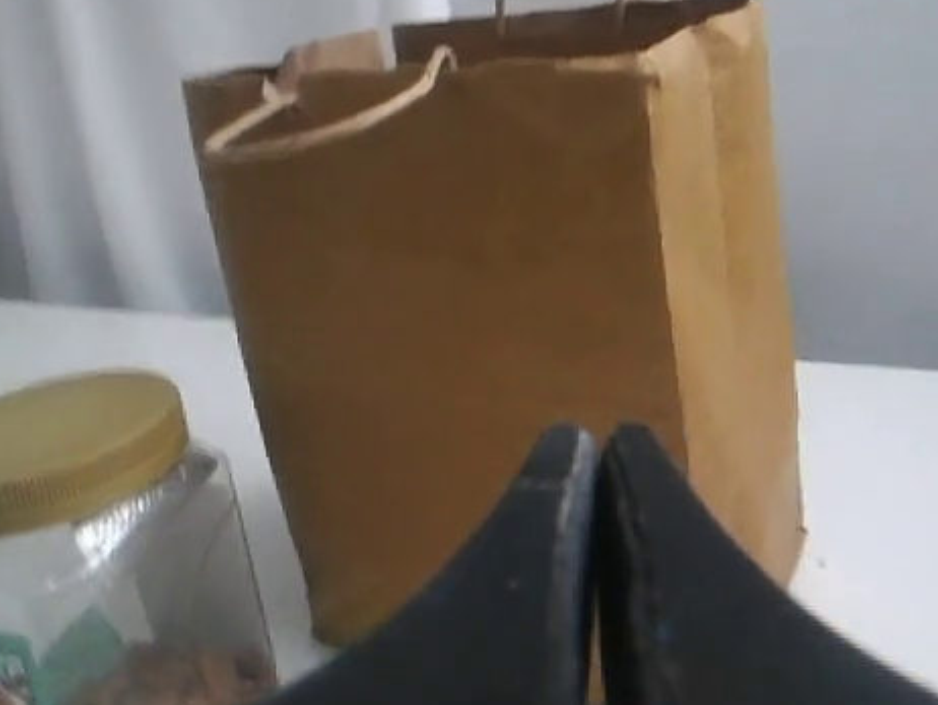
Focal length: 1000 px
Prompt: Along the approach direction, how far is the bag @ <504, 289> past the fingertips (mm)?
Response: 234 mm along the approach axis.

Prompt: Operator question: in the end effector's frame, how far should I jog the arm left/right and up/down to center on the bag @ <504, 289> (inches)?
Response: Move the gripper 1.1 in left and 2.3 in down.

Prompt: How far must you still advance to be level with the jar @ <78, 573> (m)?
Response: Looks like 0.183 m.

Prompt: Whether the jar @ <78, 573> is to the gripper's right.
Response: no

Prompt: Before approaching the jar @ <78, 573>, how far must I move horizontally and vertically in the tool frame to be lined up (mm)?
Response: The alignment correction needed for the jar @ <78, 573> in the gripper frame is 169 mm left and 140 mm down.

